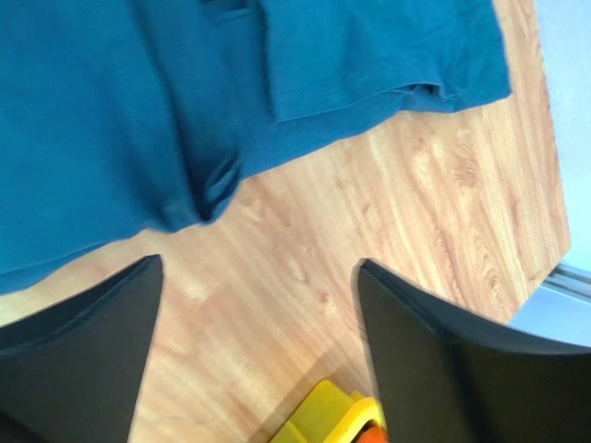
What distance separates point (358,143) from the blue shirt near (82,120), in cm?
roughly 20 cm
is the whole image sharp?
no, the dark gripper fingers in the foreground look blurry.
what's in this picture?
a crumpled blue cloth or garment lies on a light wood-grain surface, with two dark gripper fingers in front and part of a yellow and orange object at the bottom edge.
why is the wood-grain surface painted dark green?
it isn't dark green, it's a light tan wood color.
